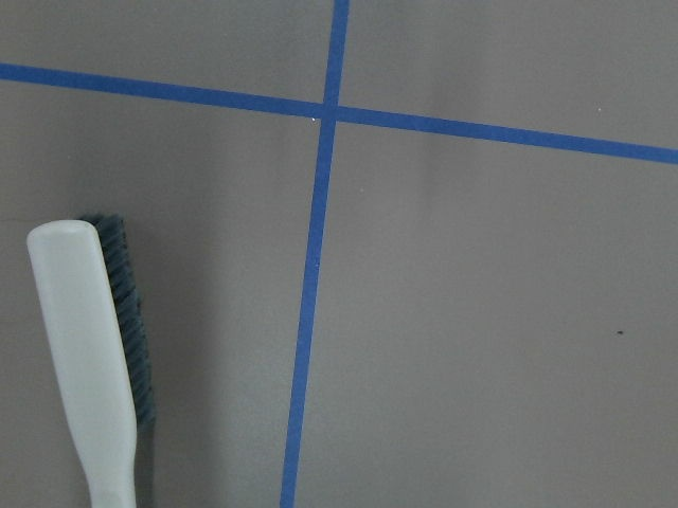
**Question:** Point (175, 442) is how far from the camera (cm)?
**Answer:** 33.9 centimeters

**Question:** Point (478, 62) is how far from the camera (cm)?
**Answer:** 32.9 centimeters

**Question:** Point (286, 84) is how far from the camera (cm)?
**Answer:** 32.0 centimeters

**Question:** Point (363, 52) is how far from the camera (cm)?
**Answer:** 32.2 centimeters

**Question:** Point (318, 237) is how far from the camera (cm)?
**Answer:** 33.2 centimeters

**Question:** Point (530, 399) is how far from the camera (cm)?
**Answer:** 35.8 centimeters

